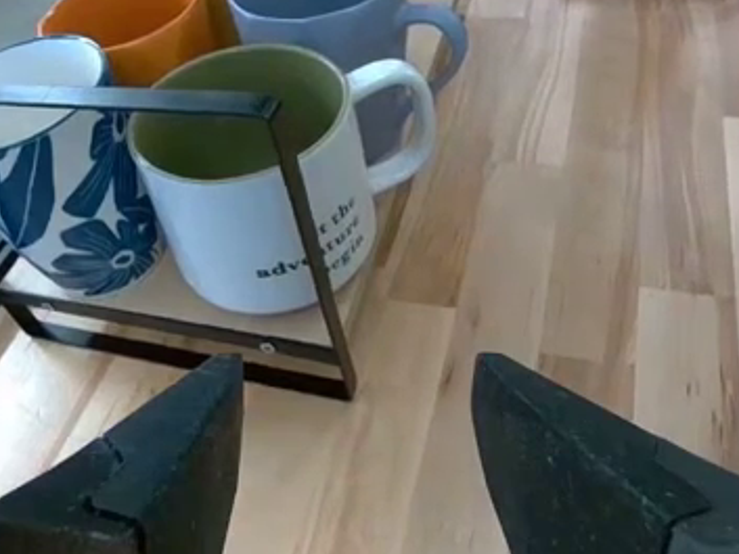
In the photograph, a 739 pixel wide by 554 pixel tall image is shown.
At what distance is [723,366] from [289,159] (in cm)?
23.2

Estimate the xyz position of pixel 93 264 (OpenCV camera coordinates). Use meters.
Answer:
(-0.132, -0.006, 0.312)

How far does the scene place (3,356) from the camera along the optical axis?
375 mm

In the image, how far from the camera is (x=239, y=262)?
0.279 m

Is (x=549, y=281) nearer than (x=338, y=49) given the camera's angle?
No

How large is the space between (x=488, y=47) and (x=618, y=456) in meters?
0.488

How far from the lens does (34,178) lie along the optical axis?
26.5 cm

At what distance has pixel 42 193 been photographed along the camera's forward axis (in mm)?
271

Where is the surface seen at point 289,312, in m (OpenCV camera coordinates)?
(-0.037, 0.016, 0.307)

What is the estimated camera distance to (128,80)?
0.320m

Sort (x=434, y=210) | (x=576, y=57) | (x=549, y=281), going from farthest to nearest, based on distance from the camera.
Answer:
(x=576, y=57) > (x=434, y=210) > (x=549, y=281)

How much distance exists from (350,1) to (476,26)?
0.208m

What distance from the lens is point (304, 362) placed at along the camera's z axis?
339 millimetres

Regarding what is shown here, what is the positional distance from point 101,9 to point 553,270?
285mm

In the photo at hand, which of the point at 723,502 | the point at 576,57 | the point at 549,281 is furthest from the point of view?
the point at 576,57

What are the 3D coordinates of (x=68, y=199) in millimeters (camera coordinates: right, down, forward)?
(-129, -33, 278)

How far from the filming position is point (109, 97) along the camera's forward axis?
0.699ft

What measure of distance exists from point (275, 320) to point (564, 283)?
0.516 ft

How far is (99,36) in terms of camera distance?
357 millimetres

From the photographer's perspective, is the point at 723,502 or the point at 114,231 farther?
the point at 114,231

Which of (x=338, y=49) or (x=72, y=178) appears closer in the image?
(x=72, y=178)

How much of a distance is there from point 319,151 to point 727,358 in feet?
0.707

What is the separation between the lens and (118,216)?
0.987 feet
